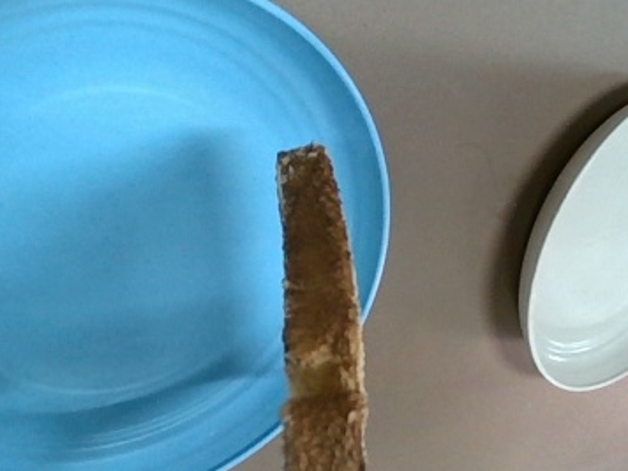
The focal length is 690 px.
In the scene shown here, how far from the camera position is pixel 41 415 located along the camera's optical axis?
0.25m

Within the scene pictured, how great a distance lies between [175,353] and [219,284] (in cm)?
3.3

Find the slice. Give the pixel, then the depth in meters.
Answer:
[320, 426], 0.123 meters

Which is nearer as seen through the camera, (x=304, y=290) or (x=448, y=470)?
(x=304, y=290)

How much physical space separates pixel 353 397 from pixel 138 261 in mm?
144

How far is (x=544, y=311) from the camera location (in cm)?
39.9

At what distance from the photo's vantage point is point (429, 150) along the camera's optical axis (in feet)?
1.02

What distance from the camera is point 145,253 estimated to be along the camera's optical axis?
252 mm

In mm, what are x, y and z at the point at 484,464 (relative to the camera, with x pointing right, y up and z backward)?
(115, -154, -443)

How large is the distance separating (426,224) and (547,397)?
0.20m

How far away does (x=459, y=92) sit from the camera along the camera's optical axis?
0.31 metres

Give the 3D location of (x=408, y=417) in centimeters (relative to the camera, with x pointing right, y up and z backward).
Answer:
(5.4, -10.3, -38.0)

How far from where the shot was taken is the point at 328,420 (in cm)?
12.4

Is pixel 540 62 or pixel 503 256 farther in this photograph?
pixel 503 256

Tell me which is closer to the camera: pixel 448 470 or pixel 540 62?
pixel 540 62

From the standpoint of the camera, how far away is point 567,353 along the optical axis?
1.385ft

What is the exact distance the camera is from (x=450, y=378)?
1.265ft

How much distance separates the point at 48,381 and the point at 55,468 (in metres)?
0.03
